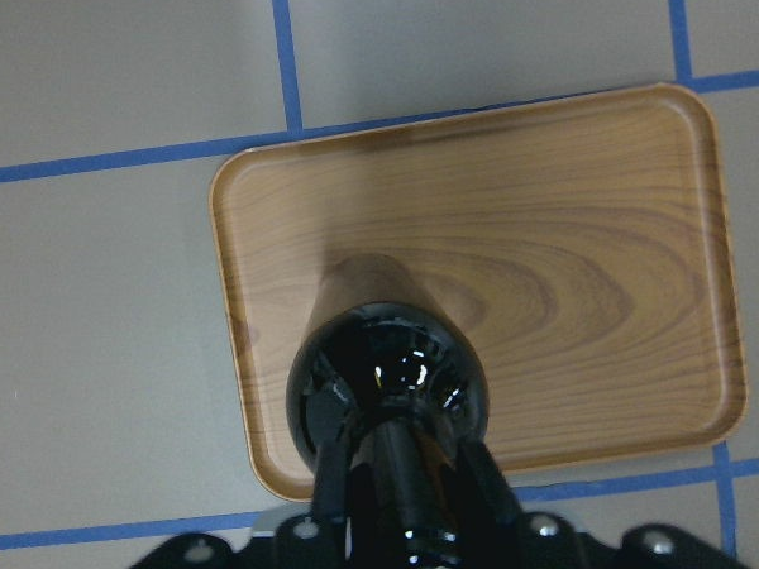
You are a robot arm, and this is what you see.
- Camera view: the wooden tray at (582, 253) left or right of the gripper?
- Right.
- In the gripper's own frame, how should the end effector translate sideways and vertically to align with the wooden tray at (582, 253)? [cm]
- 12.7 centimetres to the right and 4.4 centimetres up.
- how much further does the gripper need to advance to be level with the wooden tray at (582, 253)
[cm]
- 20.9 centimetres.
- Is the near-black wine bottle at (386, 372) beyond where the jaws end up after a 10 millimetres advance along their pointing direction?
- Yes.
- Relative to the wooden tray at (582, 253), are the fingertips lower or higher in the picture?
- Lower.
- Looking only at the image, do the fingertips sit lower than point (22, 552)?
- No.
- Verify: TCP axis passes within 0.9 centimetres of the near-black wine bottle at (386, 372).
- No.
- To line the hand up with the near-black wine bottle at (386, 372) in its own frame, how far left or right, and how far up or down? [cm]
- 0.3 centimetres to the left and 2.1 centimetres up.
